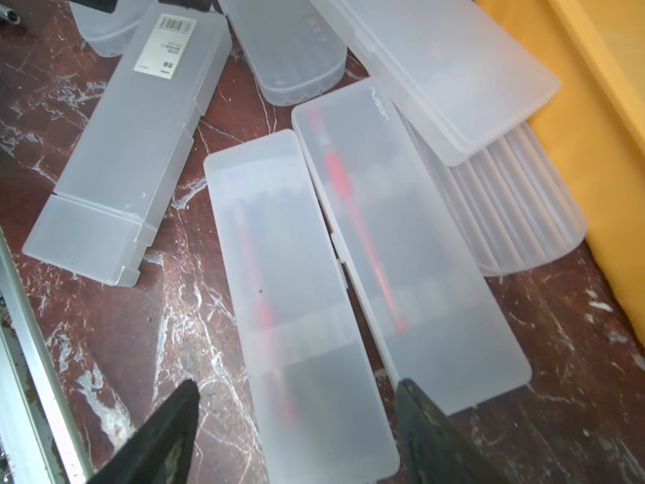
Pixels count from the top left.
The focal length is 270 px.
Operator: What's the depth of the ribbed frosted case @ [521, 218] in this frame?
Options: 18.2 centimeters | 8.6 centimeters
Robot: 18.2 centimeters
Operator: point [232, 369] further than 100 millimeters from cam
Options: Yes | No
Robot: Yes
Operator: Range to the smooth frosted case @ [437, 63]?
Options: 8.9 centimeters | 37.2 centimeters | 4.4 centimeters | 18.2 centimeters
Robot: 18.2 centimeters
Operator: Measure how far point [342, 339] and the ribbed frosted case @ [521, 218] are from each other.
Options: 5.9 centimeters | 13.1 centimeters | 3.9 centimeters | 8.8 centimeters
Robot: 13.1 centimeters
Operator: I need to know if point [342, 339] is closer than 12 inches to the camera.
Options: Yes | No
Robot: Yes
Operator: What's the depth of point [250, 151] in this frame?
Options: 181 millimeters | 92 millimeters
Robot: 181 millimeters
